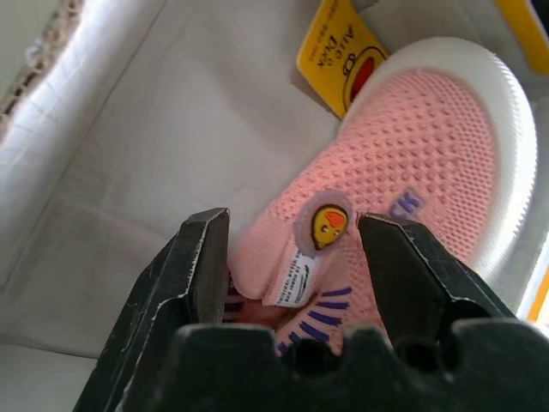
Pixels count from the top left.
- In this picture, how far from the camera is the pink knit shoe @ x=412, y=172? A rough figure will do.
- 11 cm
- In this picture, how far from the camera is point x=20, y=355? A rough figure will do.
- 10 cm
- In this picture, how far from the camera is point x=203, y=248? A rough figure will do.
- 8 cm
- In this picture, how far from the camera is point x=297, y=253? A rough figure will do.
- 11 cm
